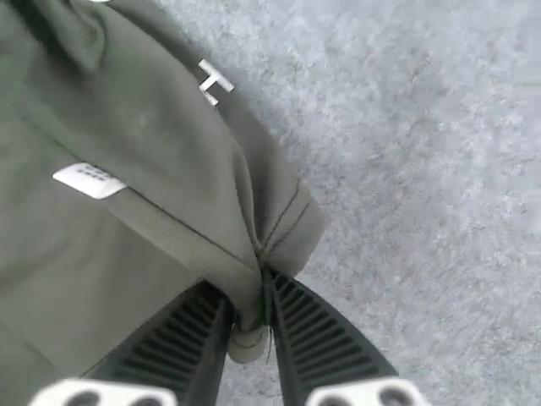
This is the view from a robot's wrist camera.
Q: Determine whether the point at [418, 118] or the point at [466, 365] is closer to the camera.
A: the point at [418, 118]
Q: what is distance of the point at [458, 155] to the camera
A: I'd say 24.6 centimeters.
Q: What is the depth value of the point at [93, 94]?
A: Somewhere near 15.4 centimeters.
Q: So how far away from us is the point at [49, 32] in this picture?
A: The depth is 15.4 centimeters.
Q: Tell me if the point at [252, 264] is farther away than the point at [70, 302].
A: no
